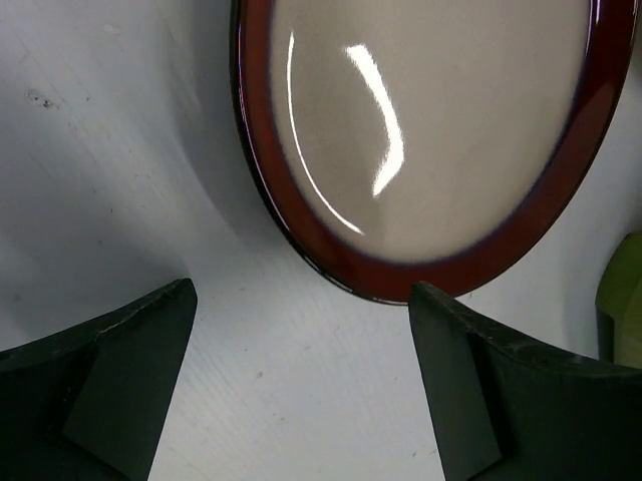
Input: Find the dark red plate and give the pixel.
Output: (431, 130)
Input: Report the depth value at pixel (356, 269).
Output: I'd estimate 16.9cm.
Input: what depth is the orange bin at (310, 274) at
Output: There isn't an orange bin in this view.
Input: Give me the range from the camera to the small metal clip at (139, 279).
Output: I can't see the small metal clip here.
